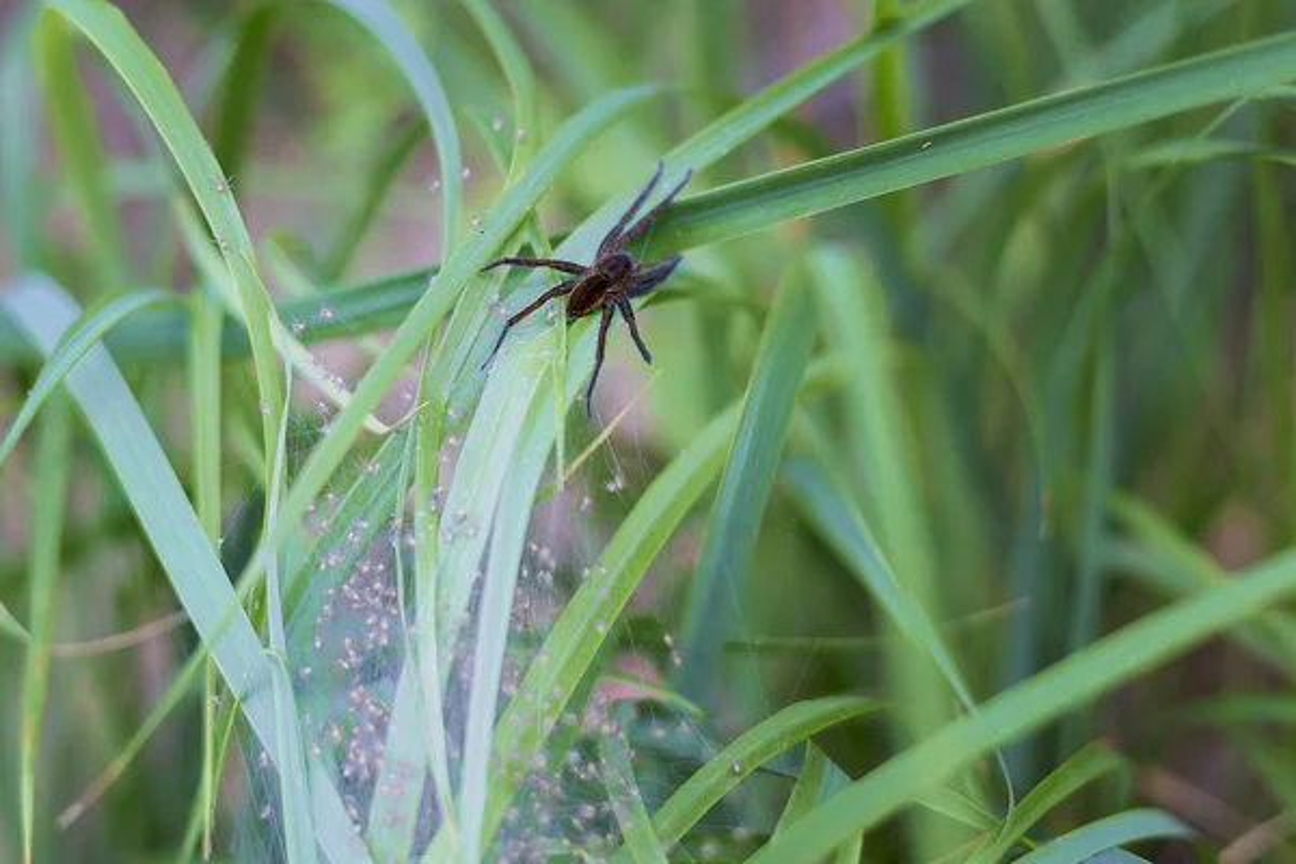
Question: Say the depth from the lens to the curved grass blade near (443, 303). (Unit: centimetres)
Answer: 29.2 cm

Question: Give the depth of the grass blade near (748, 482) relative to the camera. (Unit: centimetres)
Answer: 31.9 cm

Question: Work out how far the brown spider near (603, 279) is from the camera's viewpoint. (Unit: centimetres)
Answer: 31.6 cm

